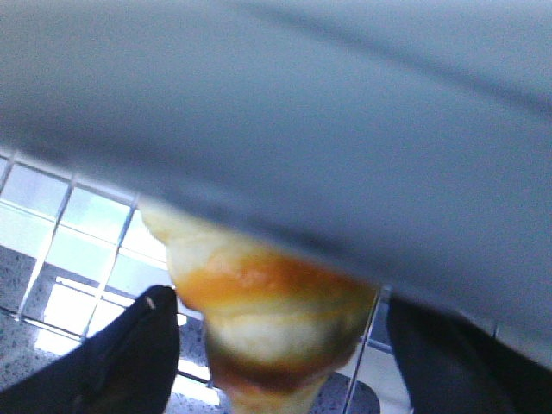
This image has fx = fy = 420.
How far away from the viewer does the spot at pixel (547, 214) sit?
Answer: 3.0 in, roughly.
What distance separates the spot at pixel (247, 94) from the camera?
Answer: I'd say 3.0 in.
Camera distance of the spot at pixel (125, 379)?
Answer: Estimated at 3.3 in.
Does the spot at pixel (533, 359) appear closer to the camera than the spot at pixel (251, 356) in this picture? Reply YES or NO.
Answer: NO
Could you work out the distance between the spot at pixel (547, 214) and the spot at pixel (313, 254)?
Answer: Looks like 1.7 in.
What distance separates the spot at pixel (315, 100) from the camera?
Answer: It's about 3.0 in away.
